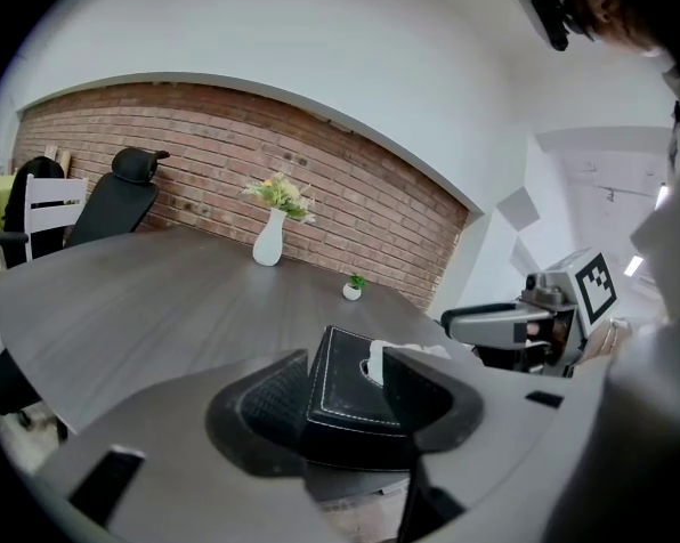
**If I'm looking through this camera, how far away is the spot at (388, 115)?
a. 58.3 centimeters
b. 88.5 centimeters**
a. 58.3 centimeters

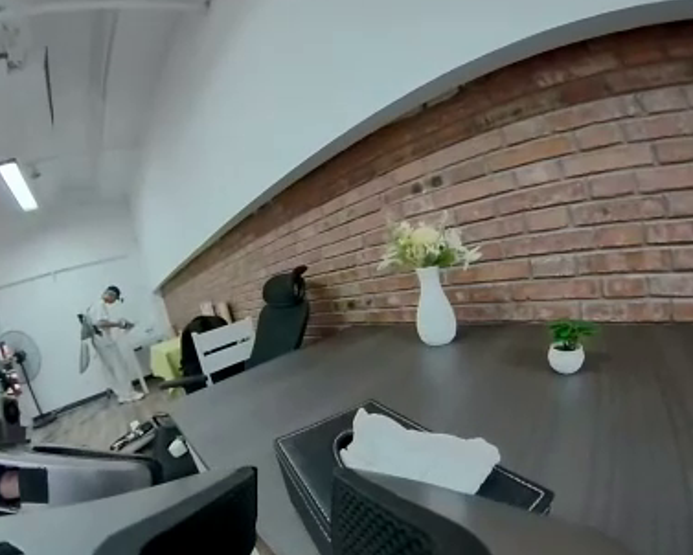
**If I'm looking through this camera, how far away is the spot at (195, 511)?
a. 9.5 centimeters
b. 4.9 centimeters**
b. 4.9 centimeters

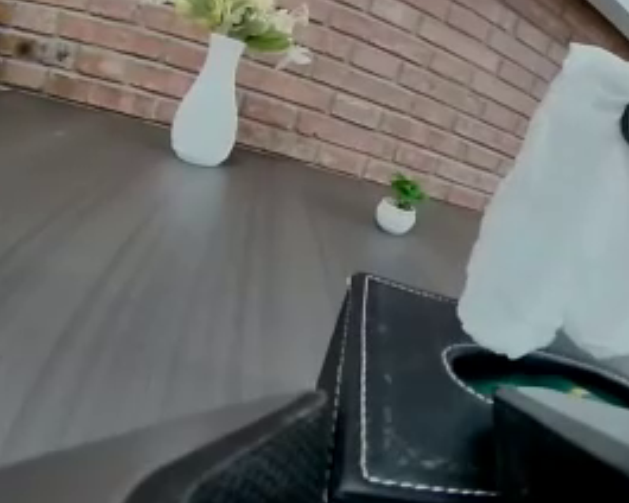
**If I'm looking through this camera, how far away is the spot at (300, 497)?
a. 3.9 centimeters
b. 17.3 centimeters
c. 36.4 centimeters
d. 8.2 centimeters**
d. 8.2 centimeters

